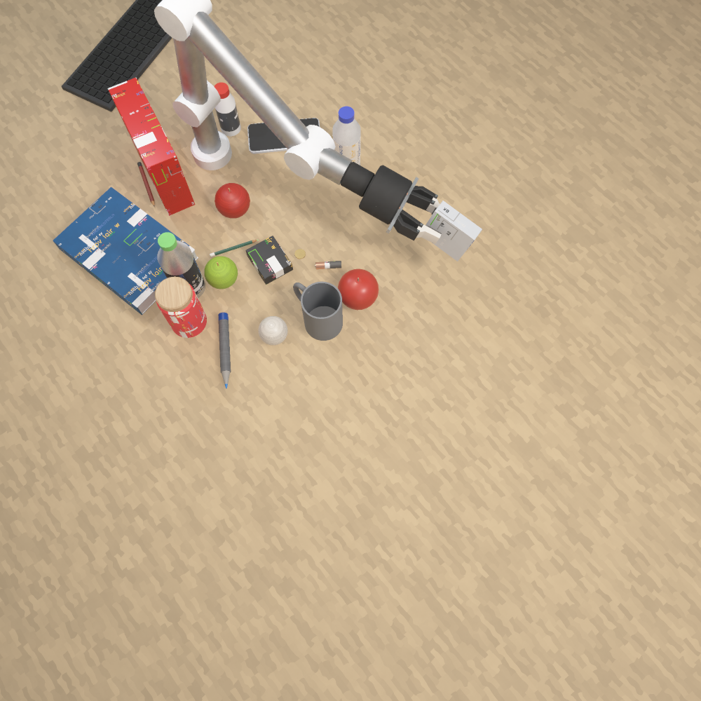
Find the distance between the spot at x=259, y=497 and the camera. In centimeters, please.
119 centimeters

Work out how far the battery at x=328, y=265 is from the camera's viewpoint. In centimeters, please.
134 centimeters

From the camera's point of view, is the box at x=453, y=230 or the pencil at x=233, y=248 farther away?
the pencil

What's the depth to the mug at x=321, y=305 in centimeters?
132 centimeters

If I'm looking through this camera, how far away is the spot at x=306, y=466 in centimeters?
121 centimeters

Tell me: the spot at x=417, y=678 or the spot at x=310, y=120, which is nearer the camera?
the spot at x=417, y=678

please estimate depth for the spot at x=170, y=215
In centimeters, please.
140 centimeters

